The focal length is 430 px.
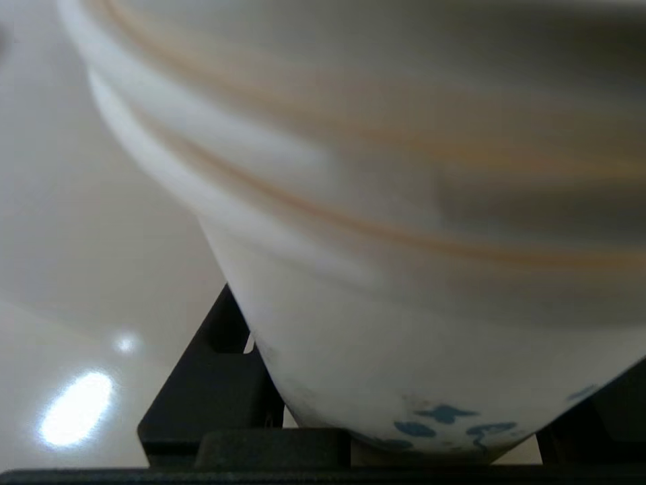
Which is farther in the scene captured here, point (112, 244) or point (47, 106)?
point (47, 106)

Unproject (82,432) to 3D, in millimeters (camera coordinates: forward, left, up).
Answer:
(130, 68, -54)

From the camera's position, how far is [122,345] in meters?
0.145

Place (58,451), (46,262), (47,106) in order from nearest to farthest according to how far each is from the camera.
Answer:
(58,451), (46,262), (47,106)

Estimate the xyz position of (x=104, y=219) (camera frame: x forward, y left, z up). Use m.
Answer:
(0.175, 0.083, 0.009)

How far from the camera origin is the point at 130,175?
0.189 meters

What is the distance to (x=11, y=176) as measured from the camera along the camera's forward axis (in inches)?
7.45

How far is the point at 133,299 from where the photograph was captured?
15.5 cm

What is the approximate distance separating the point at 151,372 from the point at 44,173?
0.343 ft

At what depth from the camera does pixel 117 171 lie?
0.190 m

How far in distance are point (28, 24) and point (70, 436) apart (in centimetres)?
23.5

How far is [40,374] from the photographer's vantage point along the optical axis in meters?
0.141

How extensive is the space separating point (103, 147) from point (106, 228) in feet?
0.153

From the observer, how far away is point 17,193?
0.184m

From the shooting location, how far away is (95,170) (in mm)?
191

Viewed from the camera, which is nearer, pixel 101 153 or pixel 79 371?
pixel 79 371

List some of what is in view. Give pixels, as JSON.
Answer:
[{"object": "cup", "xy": [439, 269]}]

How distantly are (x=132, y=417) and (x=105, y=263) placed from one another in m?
0.058
